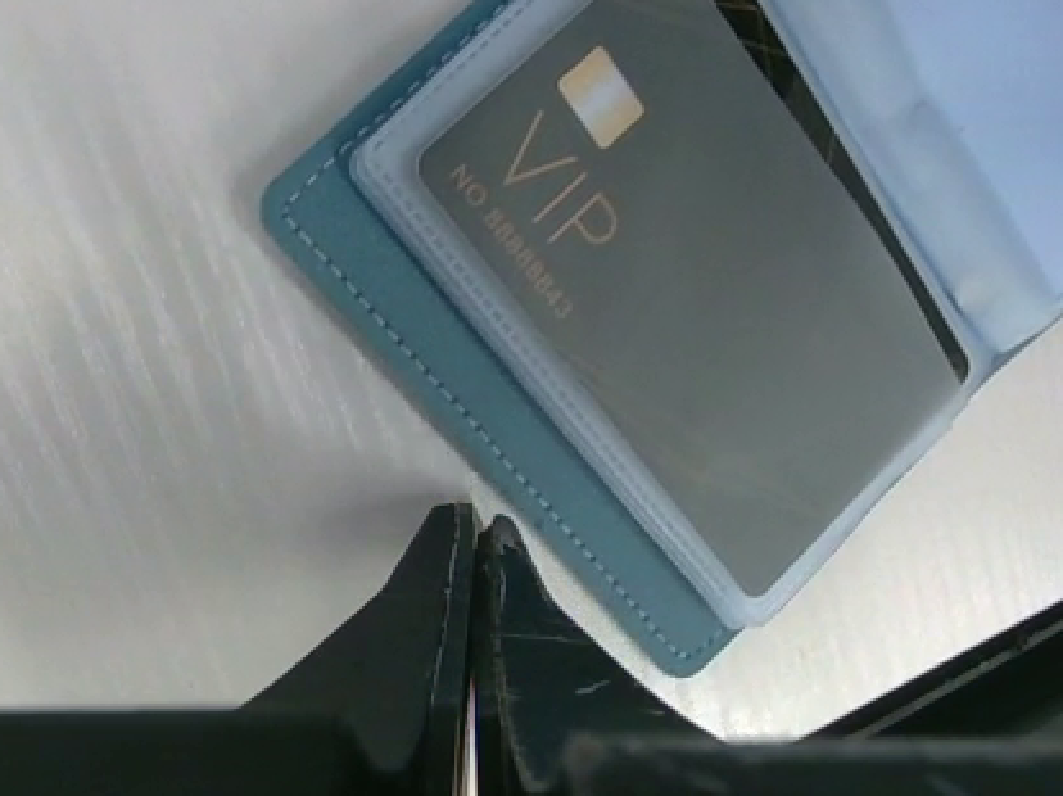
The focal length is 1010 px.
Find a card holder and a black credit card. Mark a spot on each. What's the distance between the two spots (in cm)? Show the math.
Card holder: pixel (864, 283), depth ≈ 15.1 cm
Black credit card: pixel (658, 186), depth ≈ 13.6 cm
Offset across the image ≈ 3.6 cm
Depth offset = 15.1 − 13.6 = 1.5 cm
Straight-line distance = √(offset across the image² + depth offset²) = √(3.6² + 1.5²) = 3.9 cm
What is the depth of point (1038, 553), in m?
0.187
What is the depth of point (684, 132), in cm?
13.5
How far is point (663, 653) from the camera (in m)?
0.163
